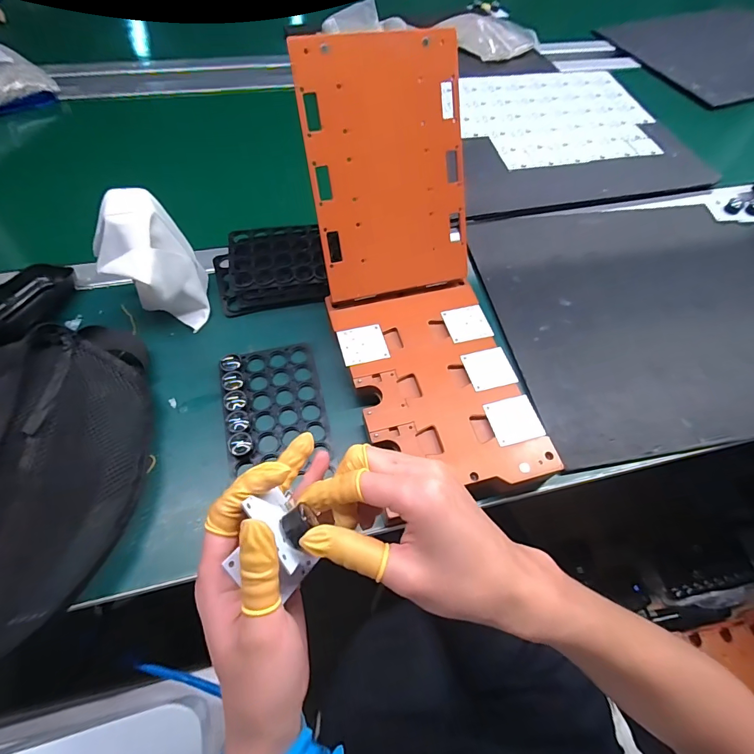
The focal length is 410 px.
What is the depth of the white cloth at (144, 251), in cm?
43.1
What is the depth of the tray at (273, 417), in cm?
41.5
